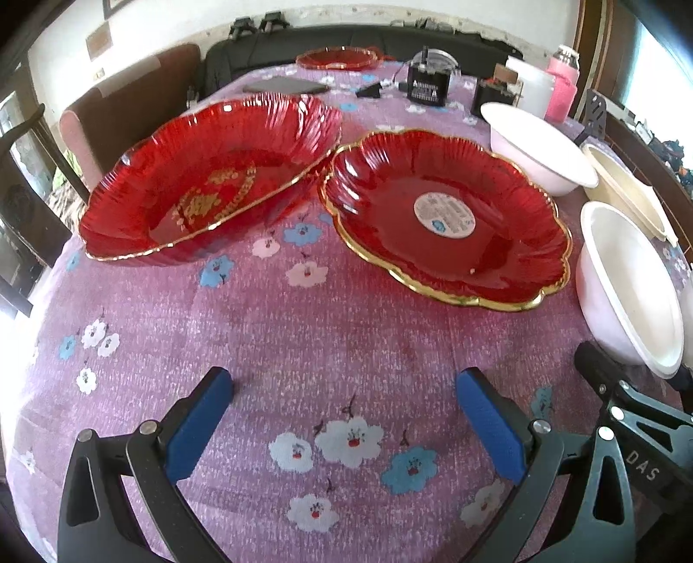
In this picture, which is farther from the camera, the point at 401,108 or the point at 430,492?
the point at 401,108

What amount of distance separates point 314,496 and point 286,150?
0.731 feet

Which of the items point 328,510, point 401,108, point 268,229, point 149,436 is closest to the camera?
point 149,436

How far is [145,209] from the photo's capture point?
6.34 inches

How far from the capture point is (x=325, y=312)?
0.126 metres

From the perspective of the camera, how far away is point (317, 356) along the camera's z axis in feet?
0.378

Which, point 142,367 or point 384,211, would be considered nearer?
point 142,367

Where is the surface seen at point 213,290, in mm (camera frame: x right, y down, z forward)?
(-71, -1, 132)

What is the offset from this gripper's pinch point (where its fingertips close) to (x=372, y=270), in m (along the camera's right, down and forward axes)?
(0.015, -0.046, 0.009)

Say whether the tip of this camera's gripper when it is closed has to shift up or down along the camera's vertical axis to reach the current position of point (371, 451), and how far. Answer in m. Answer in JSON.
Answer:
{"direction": "down", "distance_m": 0.030}

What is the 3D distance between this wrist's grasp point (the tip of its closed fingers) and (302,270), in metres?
0.052

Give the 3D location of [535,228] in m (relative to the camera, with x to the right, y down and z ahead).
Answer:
(0.127, -0.042, 0.141)

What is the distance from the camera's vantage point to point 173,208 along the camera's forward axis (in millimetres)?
171

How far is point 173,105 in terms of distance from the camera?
3.079 feet

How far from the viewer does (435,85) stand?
0.845 ft

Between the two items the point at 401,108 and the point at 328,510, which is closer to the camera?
the point at 328,510

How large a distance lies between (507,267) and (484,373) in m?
0.065

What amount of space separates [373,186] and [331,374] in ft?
0.392

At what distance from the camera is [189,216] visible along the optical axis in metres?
0.165

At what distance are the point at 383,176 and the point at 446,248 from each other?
6.7cm

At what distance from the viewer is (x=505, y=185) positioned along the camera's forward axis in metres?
0.160

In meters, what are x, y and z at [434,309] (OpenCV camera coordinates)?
(0.044, 0.009, 0.127)

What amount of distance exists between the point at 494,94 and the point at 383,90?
0.527 ft

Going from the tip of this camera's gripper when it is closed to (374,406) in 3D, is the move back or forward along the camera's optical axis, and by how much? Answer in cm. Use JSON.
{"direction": "back", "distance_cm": 2.7}

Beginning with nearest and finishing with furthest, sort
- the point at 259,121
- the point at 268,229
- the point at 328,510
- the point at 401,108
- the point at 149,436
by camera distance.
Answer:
the point at 149,436 < the point at 328,510 < the point at 268,229 < the point at 259,121 < the point at 401,108

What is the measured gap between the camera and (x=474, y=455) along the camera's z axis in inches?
3.51

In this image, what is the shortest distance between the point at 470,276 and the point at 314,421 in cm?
10.7
